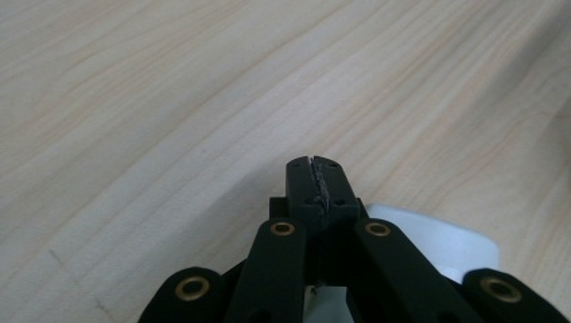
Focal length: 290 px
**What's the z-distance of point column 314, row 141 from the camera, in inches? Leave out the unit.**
5.2

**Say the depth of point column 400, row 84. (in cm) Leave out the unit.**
14.6

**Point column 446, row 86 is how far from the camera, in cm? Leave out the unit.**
14.7

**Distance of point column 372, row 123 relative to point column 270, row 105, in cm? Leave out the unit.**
4.9

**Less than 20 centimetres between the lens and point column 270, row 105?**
Yes.

